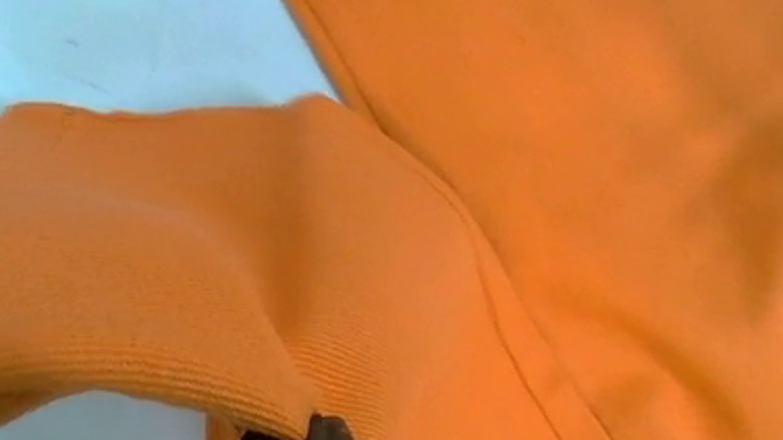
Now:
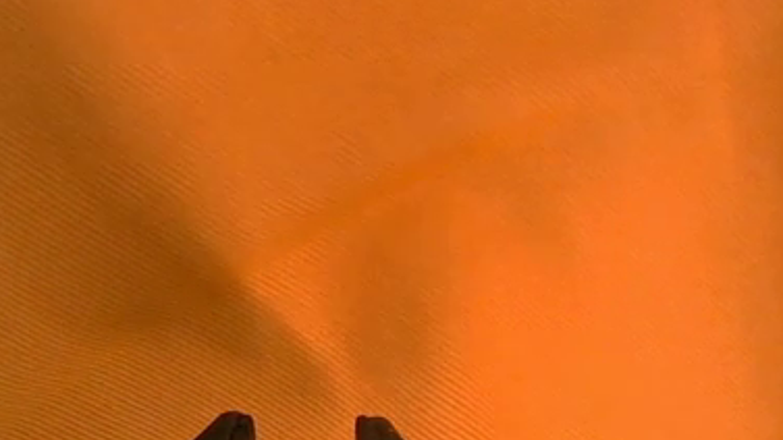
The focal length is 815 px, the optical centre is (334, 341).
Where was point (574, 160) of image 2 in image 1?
[539, 76]
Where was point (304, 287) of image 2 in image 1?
[425, 127]
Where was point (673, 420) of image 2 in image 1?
[604, 211]
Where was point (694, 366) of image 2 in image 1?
[609, 182]
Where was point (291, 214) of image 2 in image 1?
[419, 92]
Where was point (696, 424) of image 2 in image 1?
[615, 214]
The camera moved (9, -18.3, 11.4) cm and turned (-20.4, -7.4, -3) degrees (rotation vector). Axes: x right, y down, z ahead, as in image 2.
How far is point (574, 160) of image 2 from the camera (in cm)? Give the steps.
Match in image 1: (539, 76)
Lens distortion: small
Without the rotation = (539, 76) rotated by (20.4, 7.4, 3) degrees = (742, -312)
Shift in y = -312 - 160 = -472 px
Pixels from centre = -312 - 341 = -653 px
Depth = (focal length * move down - pixels from centre * move ahead) / shift = (815 * (-18.3) - (-653) * 11.4) / (-472) = (-14914.5 - (-7444.2)) / (-472) = -7470.3 / (-472) = 15.8 cm
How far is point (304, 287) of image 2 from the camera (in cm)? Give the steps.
Match in image 1: (425, 127)
Lens distortion: small
Without the rotation = (425, 127) rotated by (20.4, 7.4, 3) degrees = (585, -234)
Shift in y = -234 - 287 = -521 px
Pixels from centre = -234 - 341 = -575 px
Depth = (focal length * move down - pixels from centre * move ahead) / shift = (815 * (-18.3) - (-575) * 11.4) / (-521) = (-14914.5 - (-6555)) / (-521) = -8359.5 / (-521) = 16.0 cm
